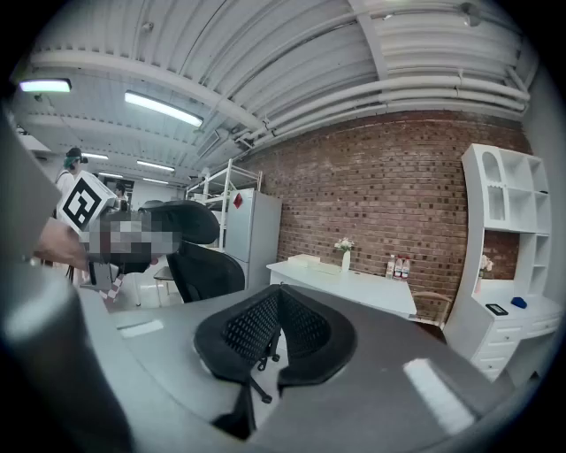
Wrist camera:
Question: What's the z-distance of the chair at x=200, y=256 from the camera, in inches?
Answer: Approximately 14.5 in.

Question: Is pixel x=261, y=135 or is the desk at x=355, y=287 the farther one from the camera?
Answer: Pixel x=261, y=135.

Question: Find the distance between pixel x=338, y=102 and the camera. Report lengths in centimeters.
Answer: Approximately 122.1 cm.

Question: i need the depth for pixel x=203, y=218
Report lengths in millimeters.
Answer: Approximately 344 mm.

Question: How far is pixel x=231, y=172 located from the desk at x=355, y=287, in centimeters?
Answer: Approximately 209.4 cm.

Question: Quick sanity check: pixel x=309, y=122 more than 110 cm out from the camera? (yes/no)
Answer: Yes.

